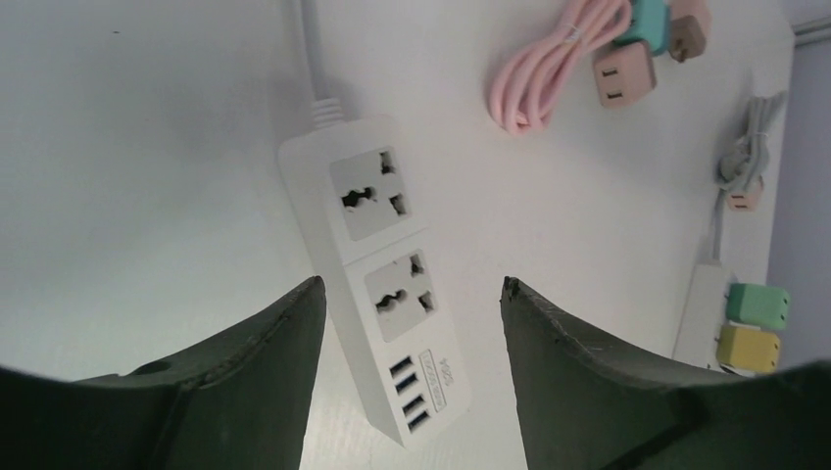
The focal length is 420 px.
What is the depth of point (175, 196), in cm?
16.1
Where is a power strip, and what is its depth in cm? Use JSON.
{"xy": [362, 224], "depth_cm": 17.8}
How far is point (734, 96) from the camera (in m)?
0.524
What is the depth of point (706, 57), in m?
0.466
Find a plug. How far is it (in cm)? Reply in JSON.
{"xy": [624, 69], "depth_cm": 31.6}
